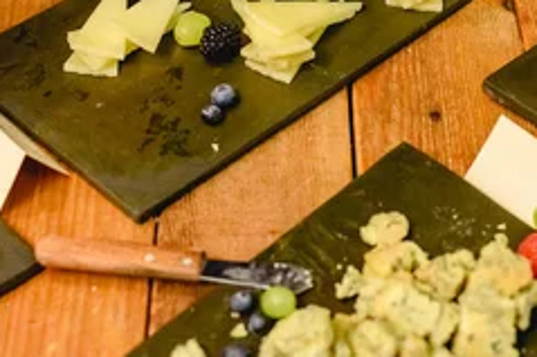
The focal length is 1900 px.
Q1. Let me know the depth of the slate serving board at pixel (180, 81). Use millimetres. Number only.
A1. 1085

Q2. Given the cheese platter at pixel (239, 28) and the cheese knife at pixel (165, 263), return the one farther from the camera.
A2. cheese platter

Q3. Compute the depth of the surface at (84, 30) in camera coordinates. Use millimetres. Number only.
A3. 1100

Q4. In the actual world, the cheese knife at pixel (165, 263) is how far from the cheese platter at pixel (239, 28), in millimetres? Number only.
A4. 197

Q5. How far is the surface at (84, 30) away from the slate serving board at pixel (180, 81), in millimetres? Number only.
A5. 66

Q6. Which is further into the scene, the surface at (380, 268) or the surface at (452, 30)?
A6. surface at (452, 30)

